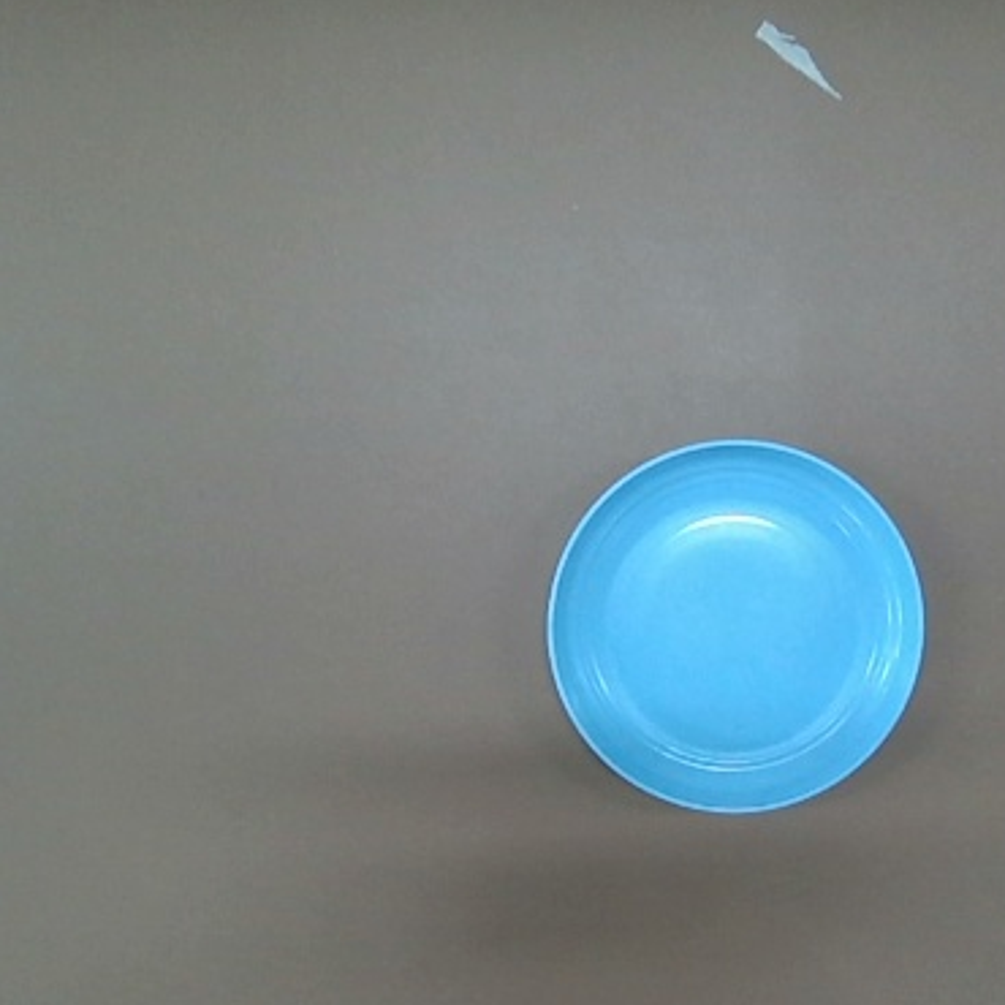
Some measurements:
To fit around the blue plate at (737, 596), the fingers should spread 19.5 centimetres.
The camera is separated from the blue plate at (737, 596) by 56.8 centimetres.
